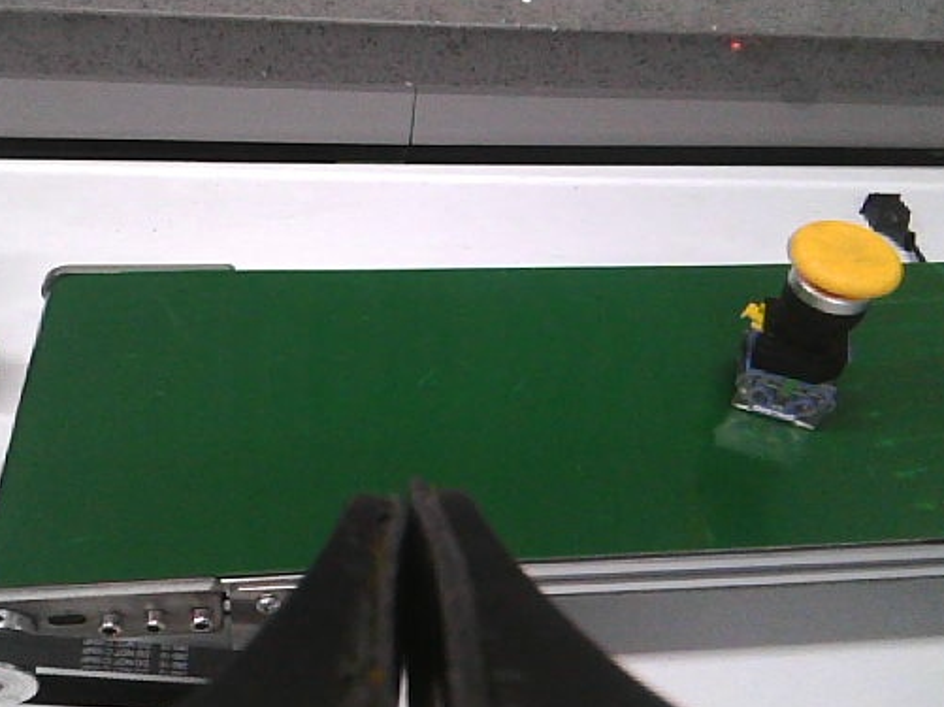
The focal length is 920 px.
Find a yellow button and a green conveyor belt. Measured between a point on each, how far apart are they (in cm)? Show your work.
Yellow button: pixel (837, 255), depth: about 32.8 cm
Green conveyor belt: pixel (208, 411), depth: about 34.8 cm
Difference across the image: about 23.4 cm
Depth difference = 34.8 - 32.8 = 2.0 cm
Distance = sqrt(difference across the image^2 + depth difference^2) = sqrt(23.4^2 + 2.0^2) = 23.5 cm
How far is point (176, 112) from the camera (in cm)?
55.5
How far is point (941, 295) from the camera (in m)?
0.422
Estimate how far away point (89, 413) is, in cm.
34.4
